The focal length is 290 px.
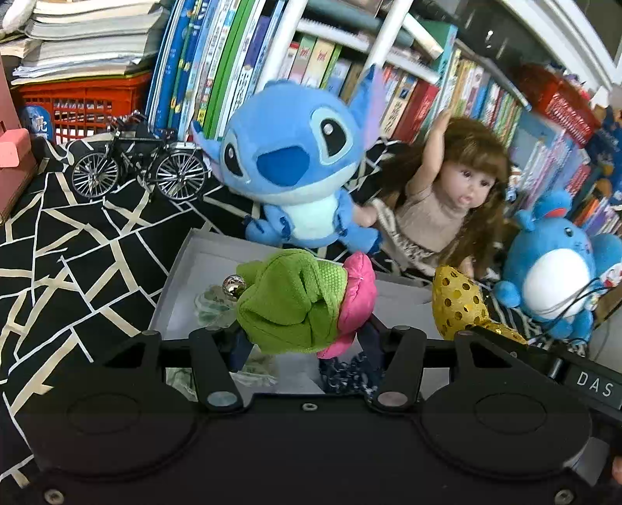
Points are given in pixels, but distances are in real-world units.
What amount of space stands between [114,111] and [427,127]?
1.360ft

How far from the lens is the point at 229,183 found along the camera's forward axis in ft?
0.975

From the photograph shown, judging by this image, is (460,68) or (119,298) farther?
(460,68)

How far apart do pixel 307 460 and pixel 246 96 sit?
0.372 meters

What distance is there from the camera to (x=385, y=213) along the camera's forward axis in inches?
15.46

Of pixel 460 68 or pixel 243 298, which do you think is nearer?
pixel 243 298

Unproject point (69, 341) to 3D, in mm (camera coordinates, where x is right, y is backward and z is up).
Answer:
(-194, -166, -78)

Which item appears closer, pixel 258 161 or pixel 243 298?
pixel 243 298

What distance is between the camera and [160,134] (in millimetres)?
287

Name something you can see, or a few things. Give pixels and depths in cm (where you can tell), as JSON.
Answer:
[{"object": "gold bow", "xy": [459, 303], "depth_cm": 18.0}, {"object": "model bicycle", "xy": [136, 163], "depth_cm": 29.9}, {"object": "round blue plush", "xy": [556, 272], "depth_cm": 34.7}, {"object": "long-haired doll", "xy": [451, 202], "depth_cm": 33.0}, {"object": "shallow white box", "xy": [183, 272], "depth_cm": 24.9}, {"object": "red crate", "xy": [78, 101]}]

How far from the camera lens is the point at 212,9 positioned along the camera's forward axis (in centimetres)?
22.7

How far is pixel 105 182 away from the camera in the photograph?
0.937ft

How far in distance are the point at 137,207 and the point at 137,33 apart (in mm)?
205

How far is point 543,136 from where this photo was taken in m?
0.402

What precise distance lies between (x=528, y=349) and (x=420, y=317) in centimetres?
21.3

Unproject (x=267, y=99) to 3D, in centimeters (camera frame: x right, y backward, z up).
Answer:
(-3.8, -24.4, 13.6)

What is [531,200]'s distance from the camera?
0.464 metres

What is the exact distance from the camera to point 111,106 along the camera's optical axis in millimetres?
258
